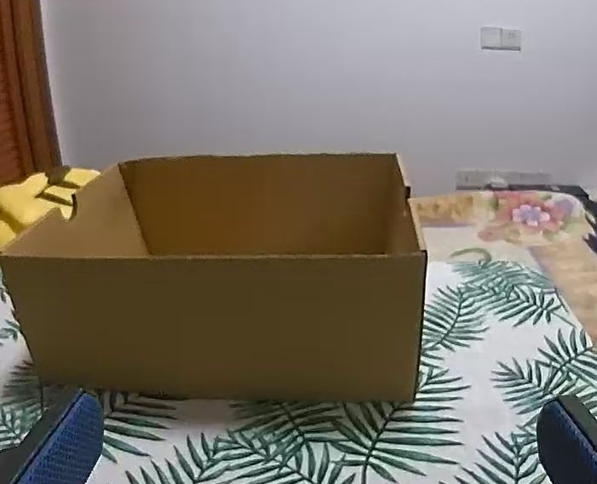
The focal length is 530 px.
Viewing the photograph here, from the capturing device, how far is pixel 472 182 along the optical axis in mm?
2186

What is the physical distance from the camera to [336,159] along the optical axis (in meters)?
0.529

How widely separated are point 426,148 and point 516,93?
0.456m

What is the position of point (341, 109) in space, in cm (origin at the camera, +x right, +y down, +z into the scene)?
(17.6, -54.6, 210.5)

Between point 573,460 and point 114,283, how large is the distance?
308 mm

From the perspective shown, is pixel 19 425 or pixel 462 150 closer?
pixel 19 425

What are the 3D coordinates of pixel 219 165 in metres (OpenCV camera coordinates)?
(-0.084, -0.081, 0.545)

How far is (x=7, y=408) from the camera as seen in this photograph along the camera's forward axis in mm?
365

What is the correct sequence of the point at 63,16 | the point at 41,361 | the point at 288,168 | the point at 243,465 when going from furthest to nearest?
the point at 63,16 → the point at 288,168 → the point at 41,361 → the point at 243,465

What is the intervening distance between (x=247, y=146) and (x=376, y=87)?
23.71 inches

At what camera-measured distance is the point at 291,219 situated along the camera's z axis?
55.8 cm

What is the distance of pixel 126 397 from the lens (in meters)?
0.384

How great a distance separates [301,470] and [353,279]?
128mm

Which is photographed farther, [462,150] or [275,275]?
[462,150]

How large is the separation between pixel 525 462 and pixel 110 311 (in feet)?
0.986

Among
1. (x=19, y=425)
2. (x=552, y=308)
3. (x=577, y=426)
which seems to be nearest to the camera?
(x=577, y=426)

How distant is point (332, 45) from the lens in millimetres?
1997

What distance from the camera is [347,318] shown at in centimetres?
33.5

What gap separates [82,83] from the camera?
2155 millimetres

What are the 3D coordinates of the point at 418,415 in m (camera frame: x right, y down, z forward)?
(0.085, 0.124, 0.353)

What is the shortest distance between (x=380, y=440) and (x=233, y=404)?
11.2cm

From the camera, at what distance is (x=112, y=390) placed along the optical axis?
39.0 cm

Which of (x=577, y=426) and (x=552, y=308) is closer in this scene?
(x=577, y=426)
